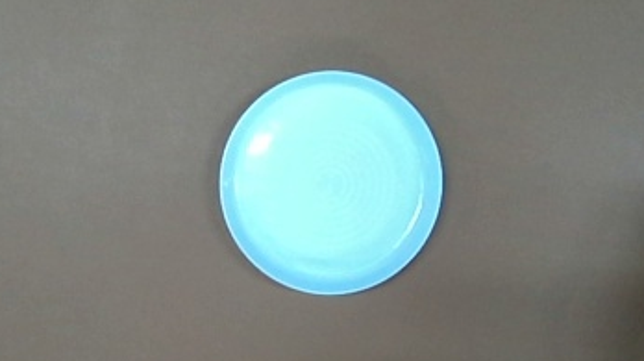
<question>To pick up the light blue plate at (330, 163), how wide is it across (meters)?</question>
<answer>0.185 m</answer>
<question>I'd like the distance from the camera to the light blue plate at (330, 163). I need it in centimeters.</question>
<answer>60.9 cm</answer>
